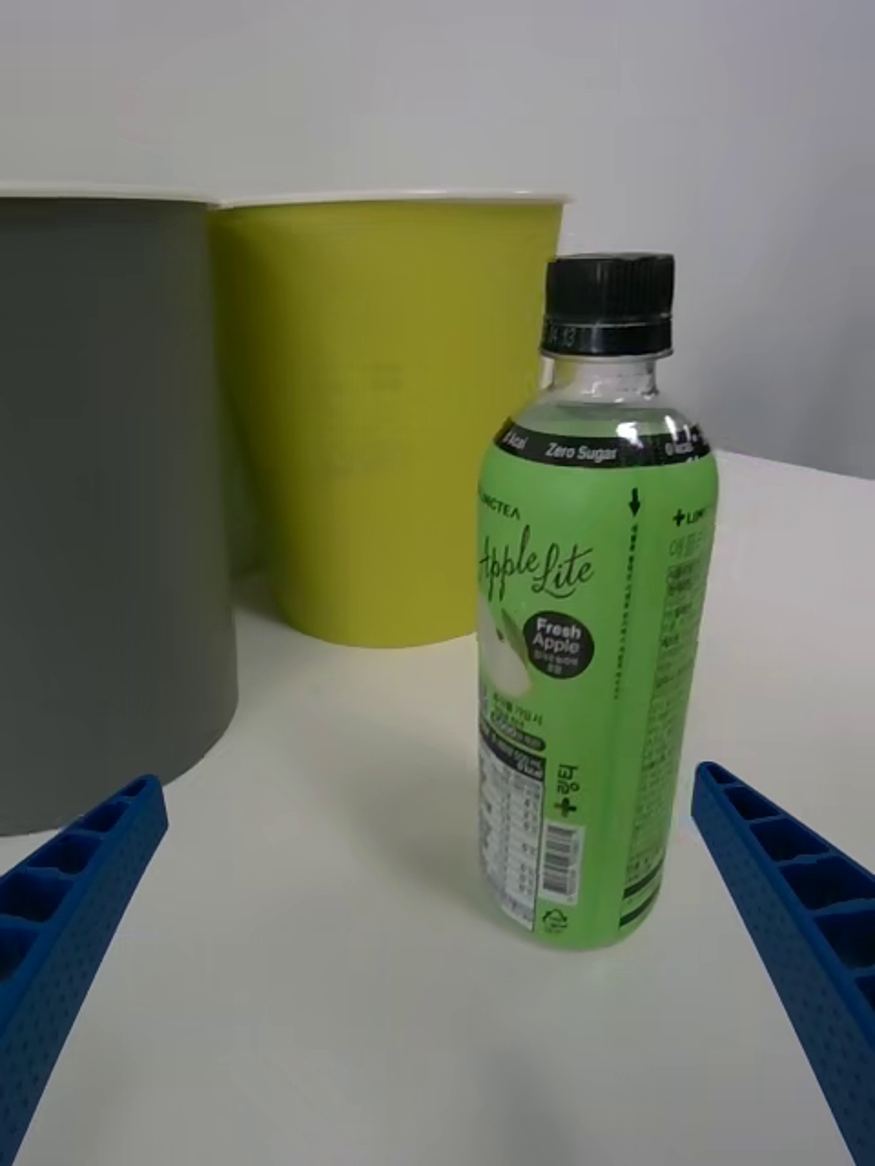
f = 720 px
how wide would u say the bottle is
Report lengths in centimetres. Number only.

6.1

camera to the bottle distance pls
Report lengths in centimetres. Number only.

18.6

